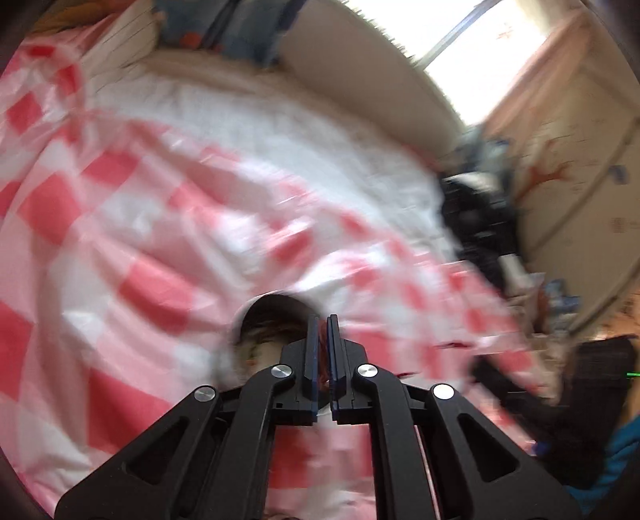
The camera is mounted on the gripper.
The surface at (511, 238) has a depth from the camera of 0.647 m.
As the crow flies, the surface at (291, 472) to the surface at (317, 252) is 0.234 m.
The camera depth at the surface at (291, 472) is 0.130 m.
Measured in 3D, the distance from the surface at (491, 167) to the surface at (162, 85) is 1.306 m.
A string stretched from the surface at (511, 238) to the surface at (276, 176) would measure 0.785 m.
The additional distance from the camera to the surface at (491, 167), beyond the surface at (276, 176), is 0.599 m.
Looking through the camera, the surface at (255, 196) is about 0.275 m away.
Looking through the camera, the surface at (317, 252) is about 0.296 m away.
